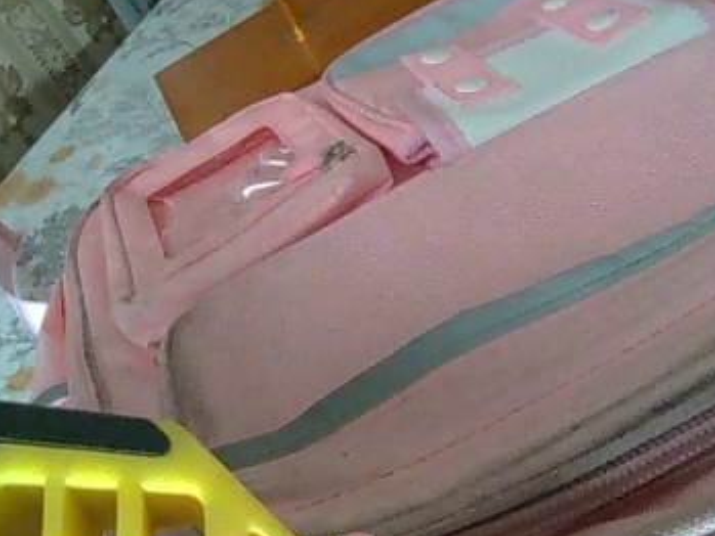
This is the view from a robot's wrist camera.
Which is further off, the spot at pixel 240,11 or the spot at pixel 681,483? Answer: the spot at pixel 240,11
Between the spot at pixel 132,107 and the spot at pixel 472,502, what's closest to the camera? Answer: the spot at pixel 472,502
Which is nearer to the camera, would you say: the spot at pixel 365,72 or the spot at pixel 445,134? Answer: the spot at pixel 445,134
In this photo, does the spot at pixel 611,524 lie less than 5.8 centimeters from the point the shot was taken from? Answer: no
